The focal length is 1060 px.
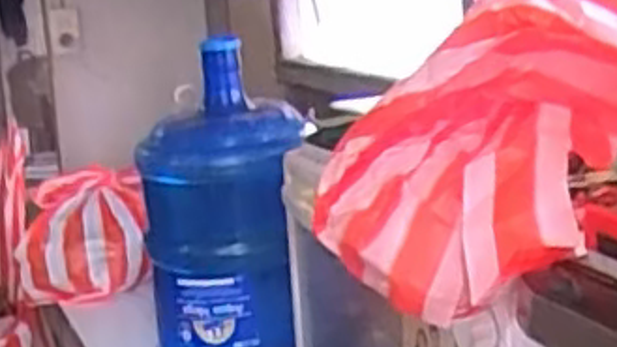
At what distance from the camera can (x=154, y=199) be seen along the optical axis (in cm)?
137.4

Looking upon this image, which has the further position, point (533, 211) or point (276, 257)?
point (276, 257)

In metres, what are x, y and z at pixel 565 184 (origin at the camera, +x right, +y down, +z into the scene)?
(0.211, 0.009, 0.871)

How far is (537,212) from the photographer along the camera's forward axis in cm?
85.8

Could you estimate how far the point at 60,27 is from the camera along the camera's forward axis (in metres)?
2.787

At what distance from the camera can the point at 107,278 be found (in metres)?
1.801

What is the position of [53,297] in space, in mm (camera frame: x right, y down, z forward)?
(-454, 220, 1912)

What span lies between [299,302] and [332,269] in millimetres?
93

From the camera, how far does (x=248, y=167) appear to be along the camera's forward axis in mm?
1331

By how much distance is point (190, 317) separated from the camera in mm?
1405

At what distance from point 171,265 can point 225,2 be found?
5.247ft

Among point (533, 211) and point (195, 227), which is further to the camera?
point (195, 227)

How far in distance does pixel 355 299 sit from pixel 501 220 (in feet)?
1.378

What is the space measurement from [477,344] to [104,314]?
1.155 meters

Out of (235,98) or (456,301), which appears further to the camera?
(235,98)

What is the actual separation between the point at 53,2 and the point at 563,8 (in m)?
2.039

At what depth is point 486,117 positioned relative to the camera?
3.282 ft

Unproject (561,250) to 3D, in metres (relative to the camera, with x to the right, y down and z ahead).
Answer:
(0.196, 0.059, 0.823)

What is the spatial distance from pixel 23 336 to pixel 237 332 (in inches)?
30.90

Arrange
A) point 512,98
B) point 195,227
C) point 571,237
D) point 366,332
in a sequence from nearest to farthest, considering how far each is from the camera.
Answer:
point 571,237, point 512,98, point 366,332, point 195,227

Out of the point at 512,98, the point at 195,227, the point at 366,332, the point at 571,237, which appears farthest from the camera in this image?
the point at 195,227

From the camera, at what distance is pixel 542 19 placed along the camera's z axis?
88.8cm

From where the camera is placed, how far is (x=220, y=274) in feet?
4.623
